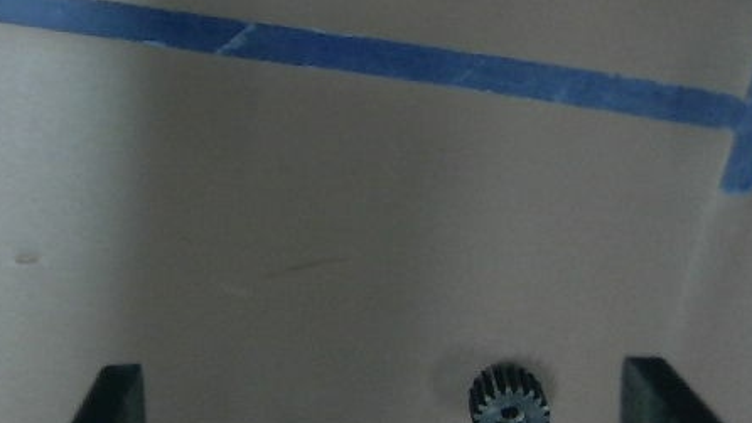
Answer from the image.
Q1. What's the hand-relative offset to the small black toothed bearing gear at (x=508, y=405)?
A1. 4.0 centimeters to the right, then 3.4 centimeters down, then 5.4 centimeters forward

